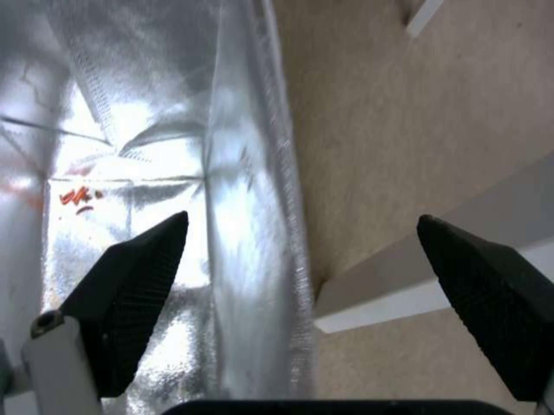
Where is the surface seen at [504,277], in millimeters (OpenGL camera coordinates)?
(63, -14, -76)

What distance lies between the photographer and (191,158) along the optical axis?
356 mm

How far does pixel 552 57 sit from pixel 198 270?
100.0cm

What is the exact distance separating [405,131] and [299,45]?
9.02 inches

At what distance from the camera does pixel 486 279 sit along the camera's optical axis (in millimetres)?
82

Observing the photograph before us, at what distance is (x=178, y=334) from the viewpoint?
1.074ft

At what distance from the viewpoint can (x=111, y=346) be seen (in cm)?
6.7

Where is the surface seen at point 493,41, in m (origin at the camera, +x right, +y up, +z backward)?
(0.536, 0.318, -0.682)

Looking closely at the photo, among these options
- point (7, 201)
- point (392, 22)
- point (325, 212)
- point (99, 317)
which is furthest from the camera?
point (392, 22)

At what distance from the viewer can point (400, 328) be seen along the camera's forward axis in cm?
40.5

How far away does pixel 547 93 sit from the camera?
0.689 metres

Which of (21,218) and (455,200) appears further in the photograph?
(455,200)

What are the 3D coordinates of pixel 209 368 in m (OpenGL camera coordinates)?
(-0.079, -0.137, -0.325)

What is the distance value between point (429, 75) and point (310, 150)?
0.332 meters

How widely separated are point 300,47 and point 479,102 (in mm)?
418

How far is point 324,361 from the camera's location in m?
0.363

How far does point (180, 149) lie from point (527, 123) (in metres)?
0.759

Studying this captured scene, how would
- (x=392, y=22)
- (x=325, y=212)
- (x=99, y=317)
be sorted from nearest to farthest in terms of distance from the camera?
(x=99, y=317), (x=325, y=212), (x=392, y=22)

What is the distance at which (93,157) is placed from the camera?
324 mm

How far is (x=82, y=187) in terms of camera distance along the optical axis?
1.126ft

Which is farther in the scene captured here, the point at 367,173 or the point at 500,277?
the point at 367,173

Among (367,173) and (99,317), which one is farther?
(367,173)

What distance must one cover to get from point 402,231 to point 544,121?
50.9cm
